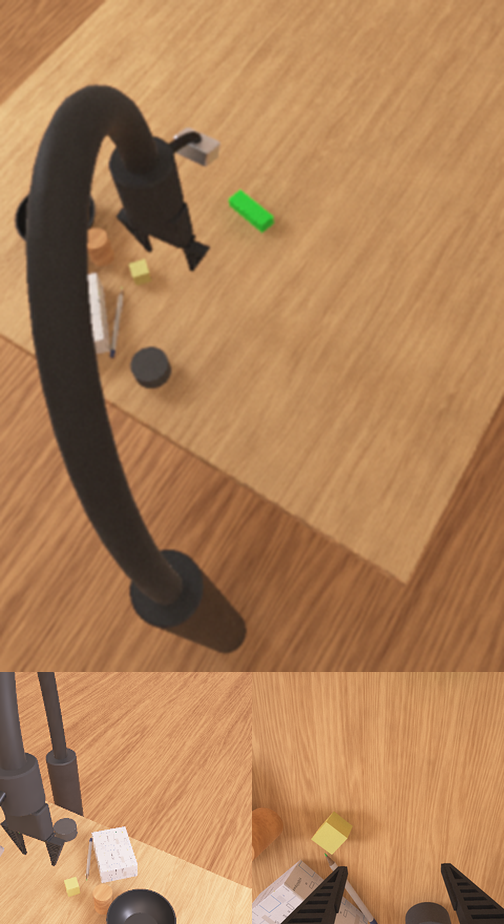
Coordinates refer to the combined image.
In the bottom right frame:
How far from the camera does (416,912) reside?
241mm

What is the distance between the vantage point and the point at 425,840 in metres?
0.222

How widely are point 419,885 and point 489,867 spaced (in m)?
0.078

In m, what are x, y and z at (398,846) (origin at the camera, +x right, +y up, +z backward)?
(0.022, -0.051, -0.227)

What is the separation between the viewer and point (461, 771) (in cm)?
19.4

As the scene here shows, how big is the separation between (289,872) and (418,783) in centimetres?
16.6

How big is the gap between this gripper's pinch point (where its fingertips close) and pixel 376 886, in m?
0.118

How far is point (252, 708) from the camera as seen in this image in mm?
191

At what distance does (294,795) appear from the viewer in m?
0.217

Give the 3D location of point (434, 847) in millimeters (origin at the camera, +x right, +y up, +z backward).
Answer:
(61, -52, -224)

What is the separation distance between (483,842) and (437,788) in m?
0.078

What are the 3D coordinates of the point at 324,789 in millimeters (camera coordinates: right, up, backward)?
(-52, 8, -212)

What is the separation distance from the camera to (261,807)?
0.732 ft

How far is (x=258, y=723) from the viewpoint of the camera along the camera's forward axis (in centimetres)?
19.6

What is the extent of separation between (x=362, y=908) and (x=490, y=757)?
213 millimetres

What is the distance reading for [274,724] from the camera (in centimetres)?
19.5

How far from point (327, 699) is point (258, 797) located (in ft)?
0.394

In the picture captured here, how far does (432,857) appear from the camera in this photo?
22.8cm

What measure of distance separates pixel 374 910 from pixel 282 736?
219 millimetres
